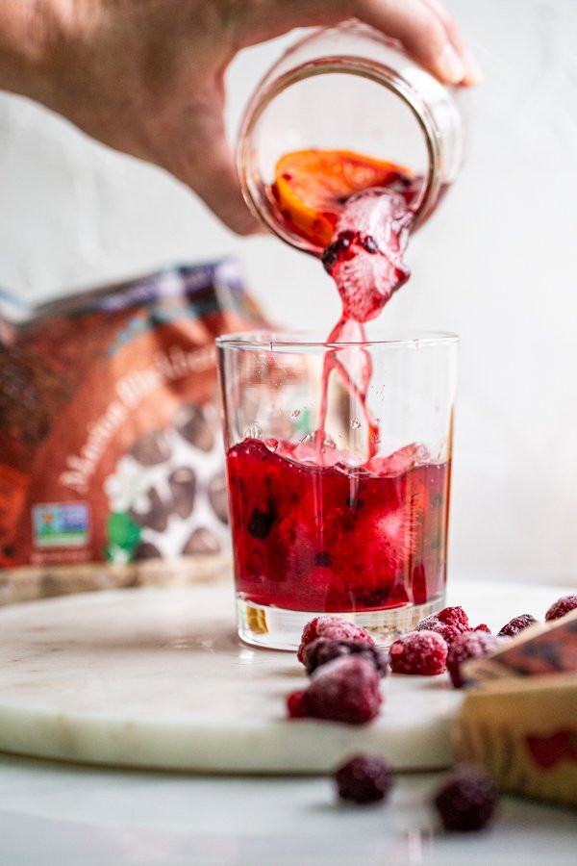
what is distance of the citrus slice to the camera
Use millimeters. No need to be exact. 624 mm
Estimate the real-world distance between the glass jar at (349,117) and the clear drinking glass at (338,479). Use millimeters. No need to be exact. 141 mm
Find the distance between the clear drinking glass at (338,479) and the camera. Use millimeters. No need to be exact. 569 mm
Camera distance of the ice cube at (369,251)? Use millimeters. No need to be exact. 590 mm
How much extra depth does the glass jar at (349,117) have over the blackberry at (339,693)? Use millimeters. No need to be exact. 145 mm
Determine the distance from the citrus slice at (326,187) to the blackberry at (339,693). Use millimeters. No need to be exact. 203 mm
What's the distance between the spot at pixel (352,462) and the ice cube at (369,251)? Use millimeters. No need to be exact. 70 mm
